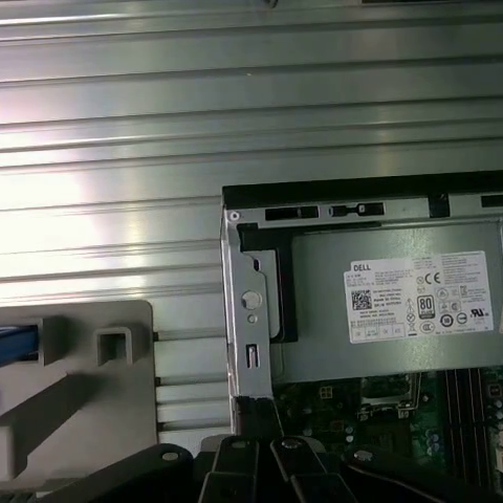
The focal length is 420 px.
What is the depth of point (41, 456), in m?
0.354
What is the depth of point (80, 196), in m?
0.374
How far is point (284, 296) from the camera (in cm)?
20.3
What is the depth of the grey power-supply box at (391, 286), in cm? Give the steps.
Actual span ≈ 7.7 cm
Endpoints: (386, 224), (398, 372)
Span in the image = √((398 - 386)² + (372 - 224)²) = 148 px
Distance from the camera = focal length · actual span / span in the image = 420 · 7.7 / 148 = 21.9 cm
